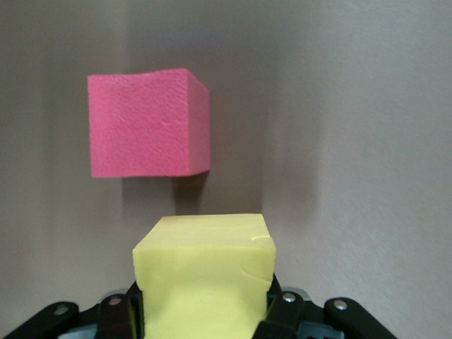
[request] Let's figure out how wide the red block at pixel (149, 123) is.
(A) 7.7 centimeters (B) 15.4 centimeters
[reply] A
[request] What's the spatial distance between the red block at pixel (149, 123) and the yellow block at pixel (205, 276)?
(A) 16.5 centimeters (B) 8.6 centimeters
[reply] B
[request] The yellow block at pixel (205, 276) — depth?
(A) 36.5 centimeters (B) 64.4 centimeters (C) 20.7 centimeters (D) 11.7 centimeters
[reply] D
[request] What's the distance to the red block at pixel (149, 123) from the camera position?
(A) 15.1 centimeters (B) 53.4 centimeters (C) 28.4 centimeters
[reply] A
